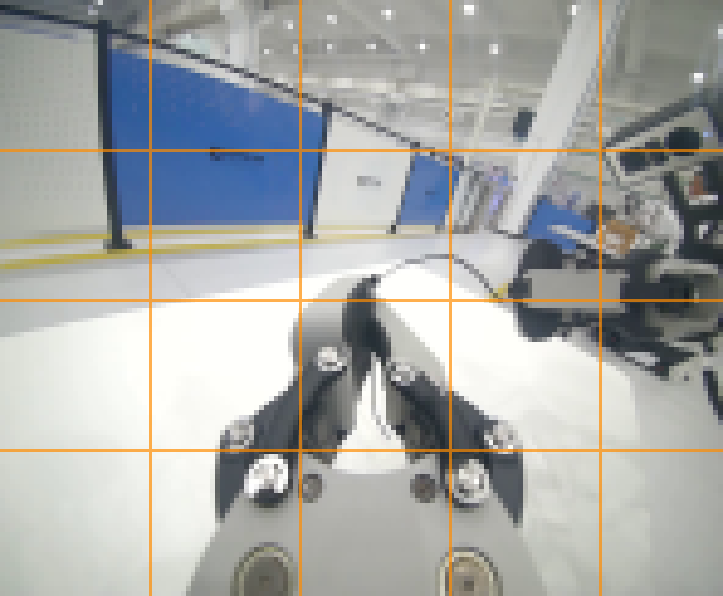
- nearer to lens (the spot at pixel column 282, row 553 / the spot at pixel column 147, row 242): the spot at pixel column 282, row 553
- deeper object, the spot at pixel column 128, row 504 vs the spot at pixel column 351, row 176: the spot at pixel column 351, row 176
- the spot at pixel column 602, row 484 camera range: 10.9 inches
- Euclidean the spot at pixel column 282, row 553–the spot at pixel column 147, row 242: 91.5 inches
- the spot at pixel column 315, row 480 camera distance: 2.4 inches
